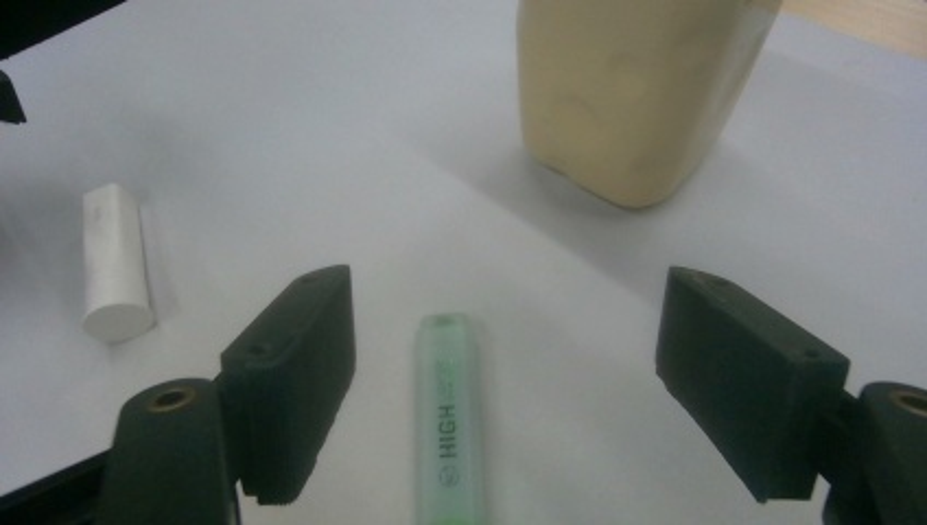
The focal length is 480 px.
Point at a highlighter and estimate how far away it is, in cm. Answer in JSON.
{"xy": [444, 427], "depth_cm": 17.5}
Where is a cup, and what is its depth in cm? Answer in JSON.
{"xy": [635, 92], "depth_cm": 17.1}
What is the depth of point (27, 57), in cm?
36.6
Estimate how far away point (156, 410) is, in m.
0.062
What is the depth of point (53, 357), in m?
0.226
